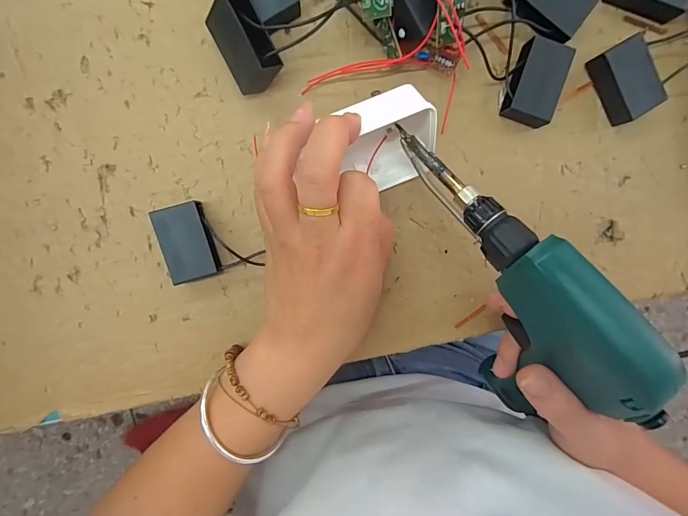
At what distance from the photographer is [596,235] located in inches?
10.48

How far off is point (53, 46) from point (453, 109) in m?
0.252

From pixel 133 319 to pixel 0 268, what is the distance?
8.7 cm

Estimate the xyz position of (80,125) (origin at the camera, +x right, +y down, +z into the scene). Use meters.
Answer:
(-0.165, -0.084, 0.232)

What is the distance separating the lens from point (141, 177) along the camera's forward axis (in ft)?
0.781

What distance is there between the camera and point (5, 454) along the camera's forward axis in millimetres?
1066

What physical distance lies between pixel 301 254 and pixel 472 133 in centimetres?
15.1

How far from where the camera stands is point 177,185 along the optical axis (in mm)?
240

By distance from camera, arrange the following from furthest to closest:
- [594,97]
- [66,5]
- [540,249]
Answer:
[594,97] > [66,5] > [540,249]

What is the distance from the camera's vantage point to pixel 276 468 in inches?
11.90

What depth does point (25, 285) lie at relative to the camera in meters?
0.239

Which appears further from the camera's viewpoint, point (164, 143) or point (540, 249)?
point (164, 143)

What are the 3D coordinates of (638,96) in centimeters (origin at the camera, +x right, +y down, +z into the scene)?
(19.1, -10.5, 24.0)

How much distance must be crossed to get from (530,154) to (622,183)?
70mm

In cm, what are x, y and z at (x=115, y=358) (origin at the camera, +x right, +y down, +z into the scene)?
(-15.4, 6.8, 24.9)

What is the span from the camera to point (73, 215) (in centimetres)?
23.7

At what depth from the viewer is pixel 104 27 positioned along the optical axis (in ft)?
0.744

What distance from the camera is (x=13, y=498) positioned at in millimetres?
1049

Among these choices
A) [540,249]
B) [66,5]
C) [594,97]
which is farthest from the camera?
[594,97]

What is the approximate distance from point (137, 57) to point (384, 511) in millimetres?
301

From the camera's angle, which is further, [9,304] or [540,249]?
[9,304]

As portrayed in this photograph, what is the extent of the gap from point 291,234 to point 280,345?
0.069 m

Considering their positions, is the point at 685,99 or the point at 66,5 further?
the point at 685,99
